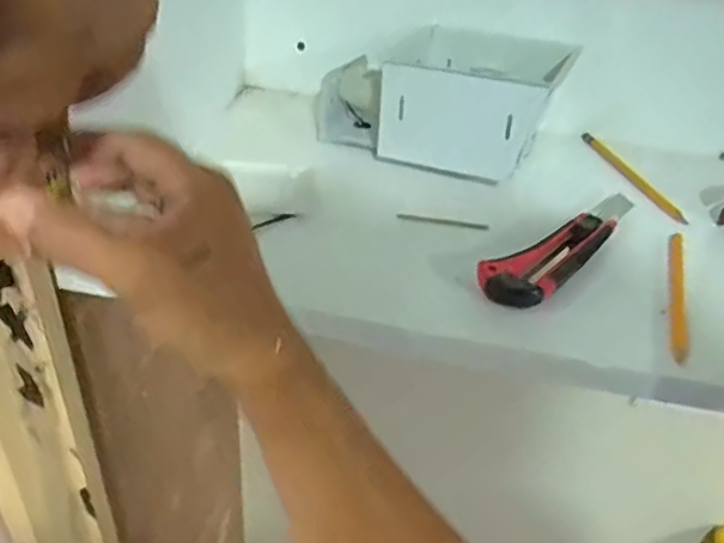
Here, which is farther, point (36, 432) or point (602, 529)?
point (602, 529)

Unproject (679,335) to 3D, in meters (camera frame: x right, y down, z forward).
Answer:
(0.194, 0.039, 0.416)

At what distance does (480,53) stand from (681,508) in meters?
0.808

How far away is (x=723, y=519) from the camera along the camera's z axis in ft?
3.291

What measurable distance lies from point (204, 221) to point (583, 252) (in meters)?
0.290

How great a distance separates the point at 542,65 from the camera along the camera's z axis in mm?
589

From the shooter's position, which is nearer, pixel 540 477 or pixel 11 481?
pixel 11 481

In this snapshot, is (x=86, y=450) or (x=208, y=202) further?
(x=86, y=450)

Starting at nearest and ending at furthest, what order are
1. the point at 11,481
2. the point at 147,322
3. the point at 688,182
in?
the point at 147,322, the point at 11,481, the point at 688,182

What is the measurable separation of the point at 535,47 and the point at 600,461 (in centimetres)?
76.2

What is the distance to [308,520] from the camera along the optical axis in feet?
1.101

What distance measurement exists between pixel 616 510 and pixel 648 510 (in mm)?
60

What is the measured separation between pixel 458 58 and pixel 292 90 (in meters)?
0.178

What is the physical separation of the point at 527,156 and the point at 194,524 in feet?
1.978

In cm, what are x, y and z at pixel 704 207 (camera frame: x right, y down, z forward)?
(28.4, -5.3, 56.3)

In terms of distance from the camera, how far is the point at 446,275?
0.463m

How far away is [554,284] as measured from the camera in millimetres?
487

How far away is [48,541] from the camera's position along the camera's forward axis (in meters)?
0.481

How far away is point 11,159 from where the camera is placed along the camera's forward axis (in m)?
0.274

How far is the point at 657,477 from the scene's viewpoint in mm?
1045

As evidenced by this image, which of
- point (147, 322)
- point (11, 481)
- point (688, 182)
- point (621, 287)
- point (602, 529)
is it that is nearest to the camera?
point (147, 322)

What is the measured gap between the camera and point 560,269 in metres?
0.489

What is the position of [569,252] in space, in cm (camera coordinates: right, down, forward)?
(14.9, -1.3, 49.0)
